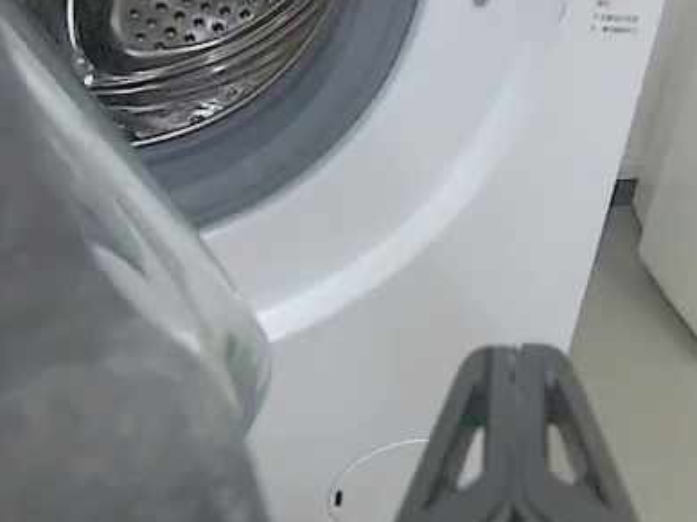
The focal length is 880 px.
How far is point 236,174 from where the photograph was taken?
496 mm

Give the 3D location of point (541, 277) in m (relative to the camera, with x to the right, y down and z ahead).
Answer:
(0.119, 0.011, 0.545)

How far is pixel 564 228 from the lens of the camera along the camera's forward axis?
526 mm

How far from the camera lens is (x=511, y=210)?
51.3cm

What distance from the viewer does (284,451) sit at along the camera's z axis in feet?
1.968

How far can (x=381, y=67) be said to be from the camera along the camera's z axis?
47.2cm

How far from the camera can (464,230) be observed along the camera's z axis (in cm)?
51.7

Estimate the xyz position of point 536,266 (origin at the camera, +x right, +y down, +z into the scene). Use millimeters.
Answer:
(115, 4, 541)

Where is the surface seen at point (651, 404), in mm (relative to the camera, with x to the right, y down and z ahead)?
(309, 150, 866)

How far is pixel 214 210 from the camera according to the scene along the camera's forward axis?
1.647 feet

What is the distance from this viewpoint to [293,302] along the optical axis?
539mm

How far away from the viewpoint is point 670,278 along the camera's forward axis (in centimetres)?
99.3
